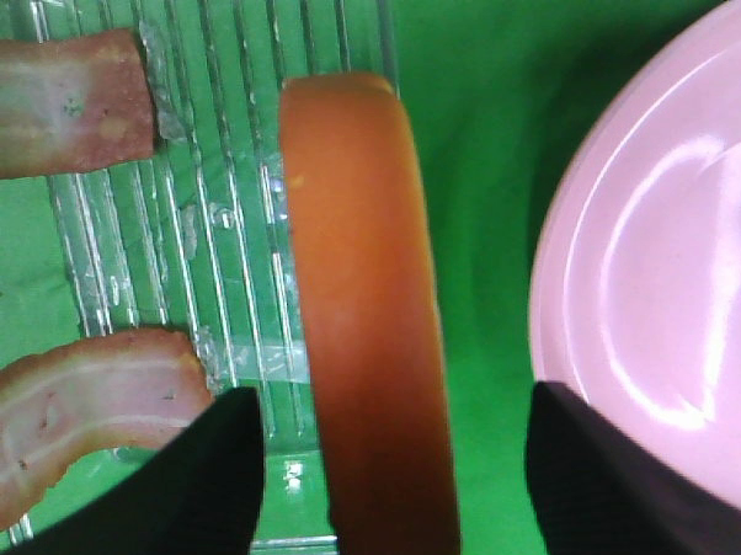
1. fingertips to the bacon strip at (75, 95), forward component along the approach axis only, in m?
0.110
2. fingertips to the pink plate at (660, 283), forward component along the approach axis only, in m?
0.090
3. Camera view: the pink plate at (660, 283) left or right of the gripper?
right
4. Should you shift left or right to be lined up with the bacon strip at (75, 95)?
left
